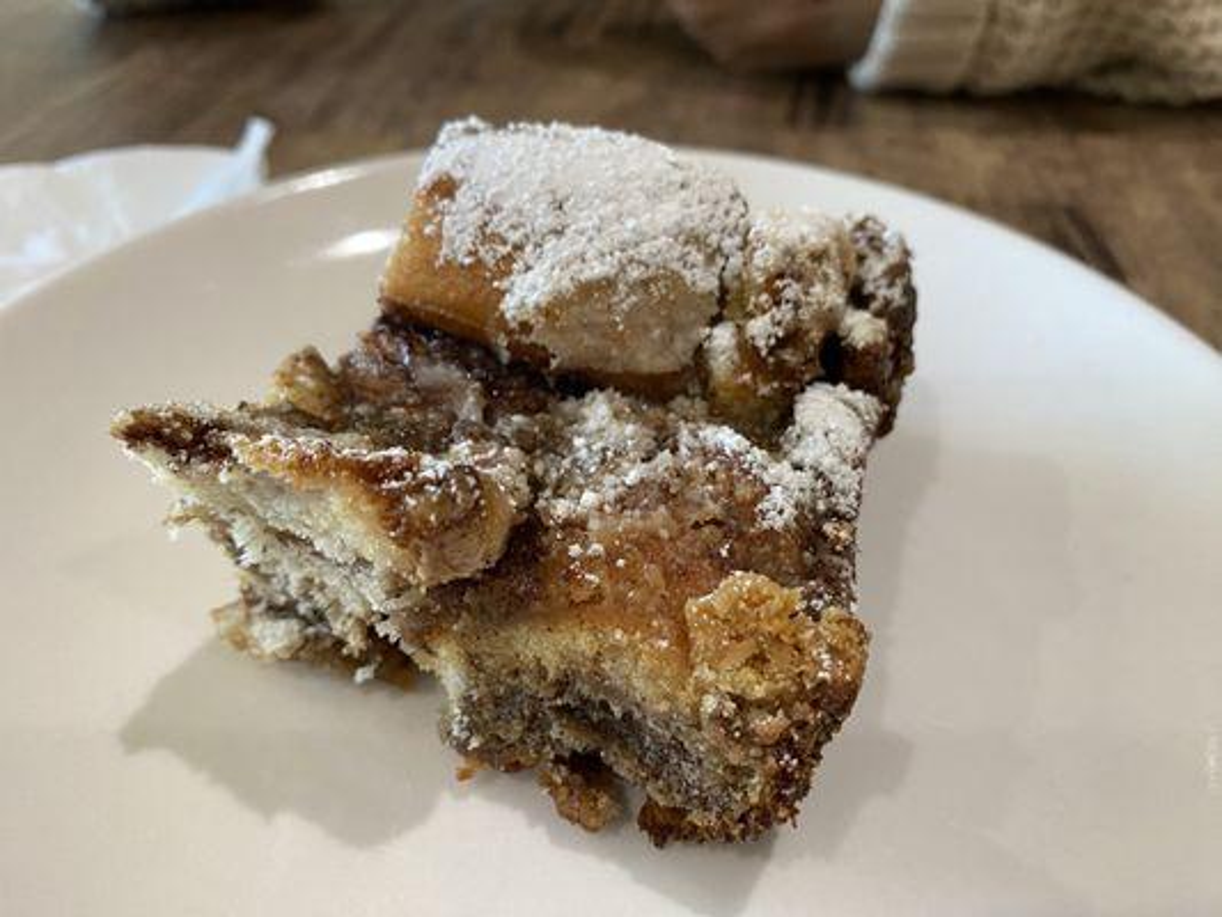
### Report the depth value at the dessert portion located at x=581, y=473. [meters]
0.226 m.

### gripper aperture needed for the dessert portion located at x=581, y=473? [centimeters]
9.5 cm.

